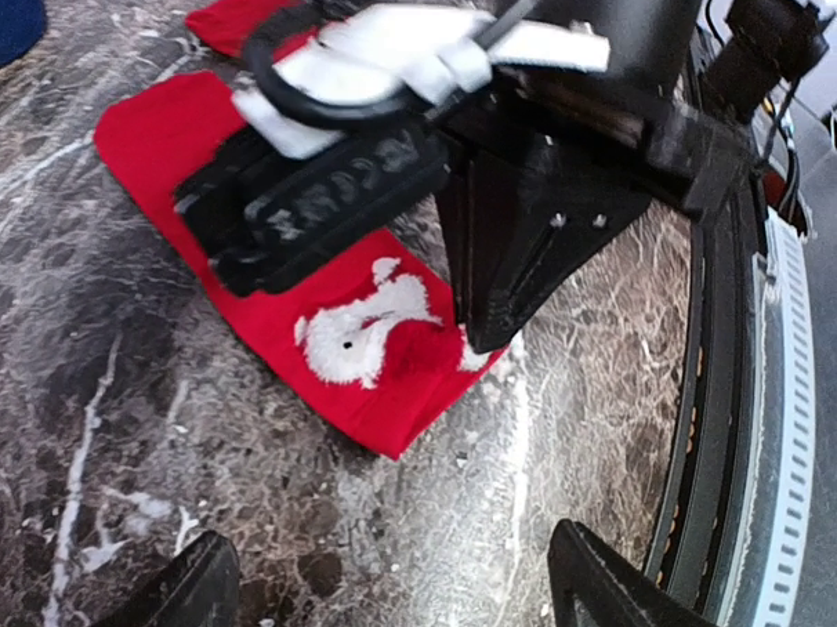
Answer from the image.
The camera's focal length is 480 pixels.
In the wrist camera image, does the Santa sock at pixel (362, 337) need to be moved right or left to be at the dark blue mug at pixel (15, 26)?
Left.
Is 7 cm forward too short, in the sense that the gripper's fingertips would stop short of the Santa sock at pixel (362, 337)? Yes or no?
Yes.
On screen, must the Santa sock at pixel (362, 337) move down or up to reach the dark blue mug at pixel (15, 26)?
Up.
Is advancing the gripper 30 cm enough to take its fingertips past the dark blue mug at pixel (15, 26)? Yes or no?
Yes.
